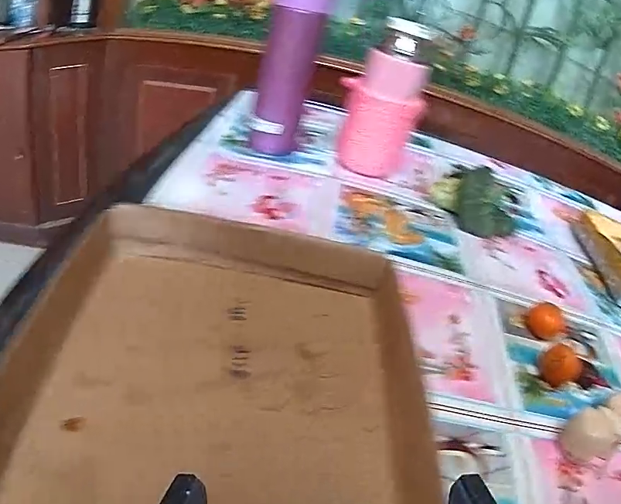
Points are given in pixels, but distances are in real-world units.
A straight line from pixel <102, 138> to pixel <388, 393> would be 147.6cm long.
A straight line from pixel <179, 107> to pixel <59, 297> would be 126.2cm long.
A straight line from pixel <180, 471> to pixel <13, 389> would be 9.4cm long.
In the comparison between pixel <214, 403> and pixel <13, 389>, the closer to the camera is pixel <13, 389>.
